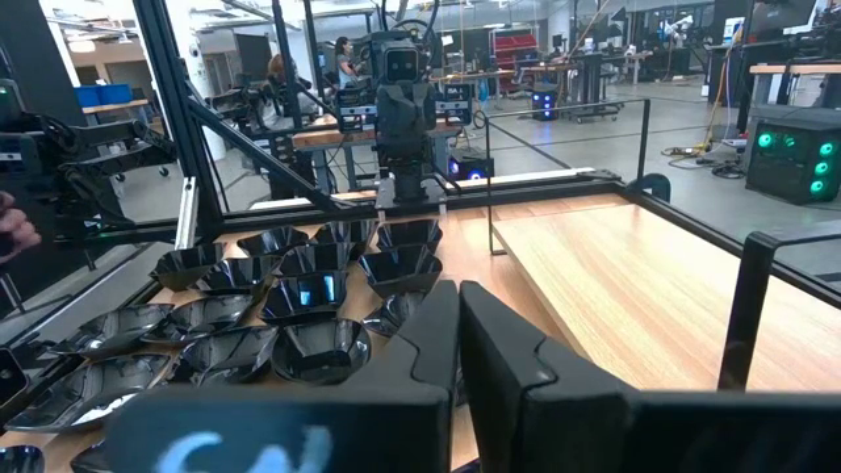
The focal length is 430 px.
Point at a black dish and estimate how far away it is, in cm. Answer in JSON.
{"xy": [322, 348], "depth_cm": 37.3}
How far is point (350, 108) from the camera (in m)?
1.740
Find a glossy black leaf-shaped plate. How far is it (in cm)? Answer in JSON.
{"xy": [208, 315], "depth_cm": 43.0}
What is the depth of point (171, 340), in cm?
39.9
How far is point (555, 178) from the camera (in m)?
0.771
